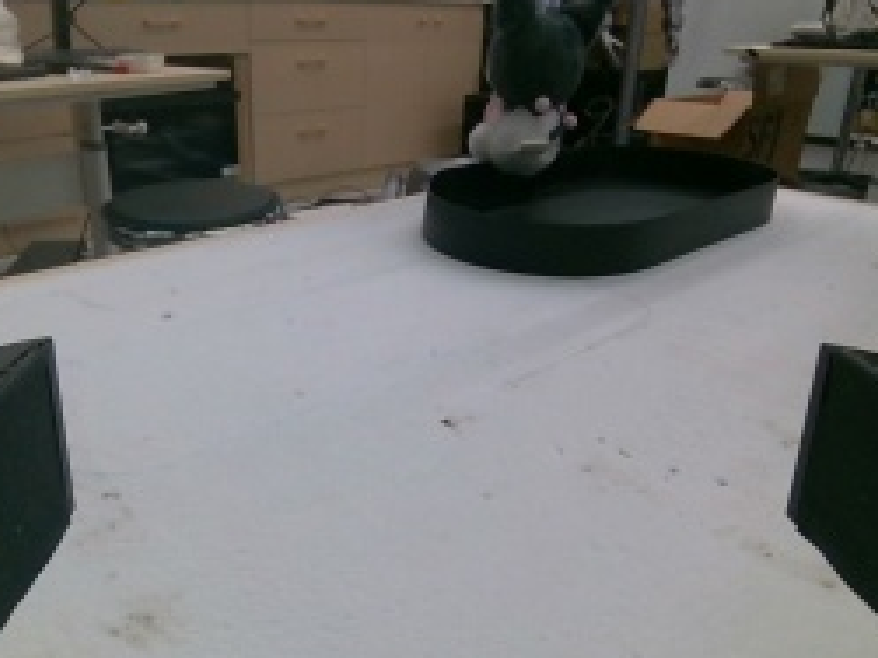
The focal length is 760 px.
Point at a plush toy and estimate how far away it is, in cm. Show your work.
Pixel: (540, 29)
Endpoints: (522, 174), (550, 5)
Size in pixels = √((550 - 522)² + (174 - 5)²) = 171 px
Real size ≈ 11.1 cm
Depth = focal length · real size / size in pixels = 760 · 11.1 / 171 = 49.3 cm
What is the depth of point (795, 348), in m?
0.333
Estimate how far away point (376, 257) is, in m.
0.447
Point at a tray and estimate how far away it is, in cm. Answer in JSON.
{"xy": [578, 229], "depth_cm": 40.5}
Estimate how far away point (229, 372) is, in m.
0.305
